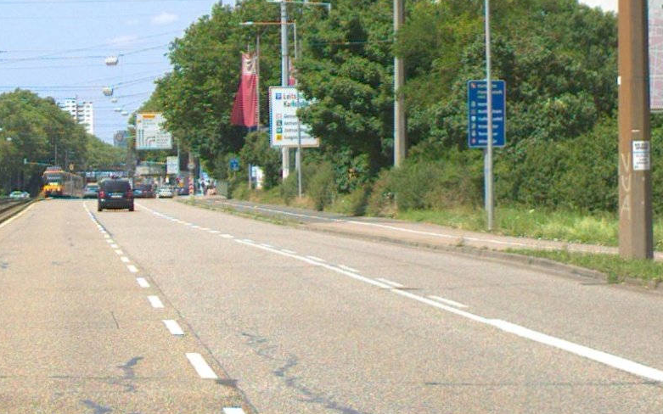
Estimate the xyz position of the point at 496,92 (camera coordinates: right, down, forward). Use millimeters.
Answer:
(4517, -3129, 80311)

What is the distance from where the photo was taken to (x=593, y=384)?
21.1 metres

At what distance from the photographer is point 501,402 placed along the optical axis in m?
19.6

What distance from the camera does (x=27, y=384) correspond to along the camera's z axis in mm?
20809

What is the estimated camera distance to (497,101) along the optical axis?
80302 millimetres

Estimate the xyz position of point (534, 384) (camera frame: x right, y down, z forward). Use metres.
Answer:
(1.46, 1.27, 21.14)

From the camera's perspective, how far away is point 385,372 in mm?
22347

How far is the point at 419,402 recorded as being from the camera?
19.6 m

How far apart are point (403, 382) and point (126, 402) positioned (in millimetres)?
2776

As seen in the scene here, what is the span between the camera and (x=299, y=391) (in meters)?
20.3

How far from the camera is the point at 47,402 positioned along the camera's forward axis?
62.9 feet

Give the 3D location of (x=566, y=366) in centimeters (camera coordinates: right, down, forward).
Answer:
(187, 126, 2335)

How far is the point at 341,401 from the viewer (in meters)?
19.6
